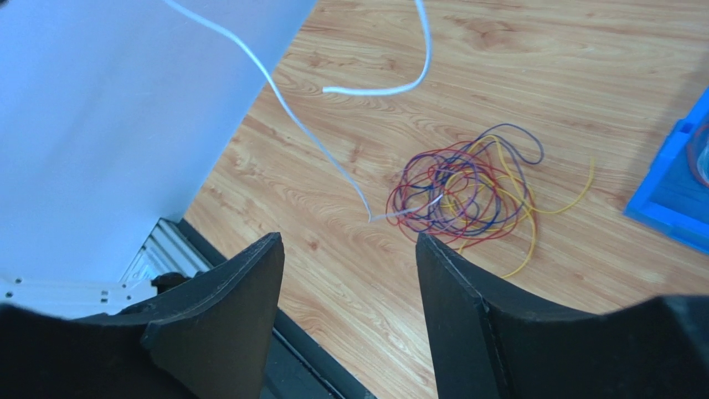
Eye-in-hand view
the blue plastic bin seen at (653, 209) side-to-side offset:
11.8 inches right
axial distance tip to the blue plastic bin seen at (653, 209):
5.2 inches
